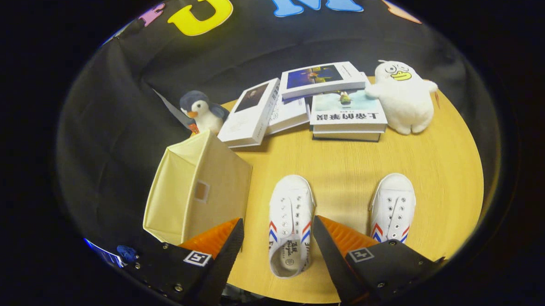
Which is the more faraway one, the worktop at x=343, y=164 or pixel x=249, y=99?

pixel x=249, y=99

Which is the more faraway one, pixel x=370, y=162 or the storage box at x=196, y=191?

pixel x=370, y=162

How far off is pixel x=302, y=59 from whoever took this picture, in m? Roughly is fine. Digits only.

0.50

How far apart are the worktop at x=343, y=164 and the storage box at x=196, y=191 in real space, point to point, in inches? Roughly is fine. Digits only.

12

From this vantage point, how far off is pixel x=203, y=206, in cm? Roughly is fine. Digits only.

22

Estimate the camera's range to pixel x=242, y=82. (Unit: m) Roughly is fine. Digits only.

0.66

